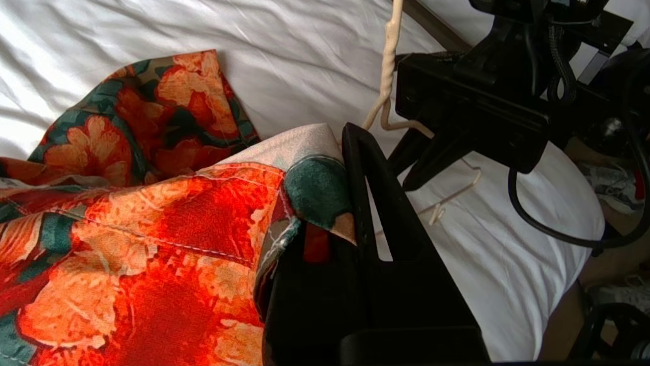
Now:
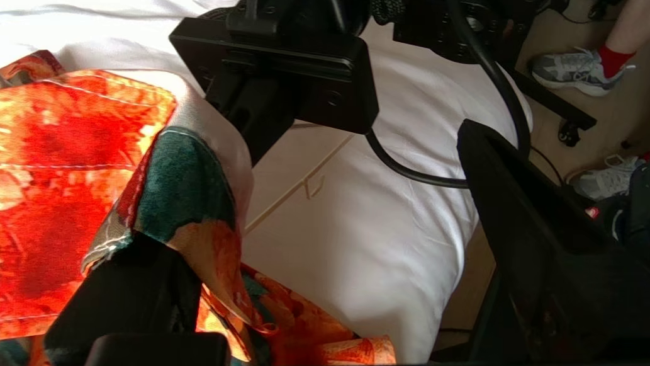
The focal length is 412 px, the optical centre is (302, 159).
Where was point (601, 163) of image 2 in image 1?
[620, 280]
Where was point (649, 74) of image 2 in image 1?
out of view
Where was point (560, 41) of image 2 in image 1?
[596, 153]
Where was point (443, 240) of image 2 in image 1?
[527, 331]
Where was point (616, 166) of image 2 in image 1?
[636, 287]
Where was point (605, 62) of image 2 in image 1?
[637, 184]
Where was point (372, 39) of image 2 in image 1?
hidden
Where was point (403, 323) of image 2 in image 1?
out of view
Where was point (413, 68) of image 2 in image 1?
hidden
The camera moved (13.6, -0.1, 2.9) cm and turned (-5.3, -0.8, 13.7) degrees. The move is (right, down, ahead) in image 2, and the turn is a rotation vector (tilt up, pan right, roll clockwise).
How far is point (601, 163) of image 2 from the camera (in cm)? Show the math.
In image 1: (620, 280)
Lens distortion: small
Corrected for the turn = (620, 280) rotated by (5.3, 0.8, -13.7) degrees = (640, 163)
Parallax in x = 640 − 601 = 39 px
Pixels from centre = 640 − 302 = 338 px
Depth = (focal length × move right − pixels from centre × move ahead) ÷ parallax = (412 × 13.6 − 338 × 2.9) ÷ 39 = (5603.2 − 980.2) ÷ 39 = 4623 ÷ 39 = 118.5 cm
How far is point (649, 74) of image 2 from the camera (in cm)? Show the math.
In image 1: out of view, so can't triangulate
Depth by eye ≈ 135.1 cm
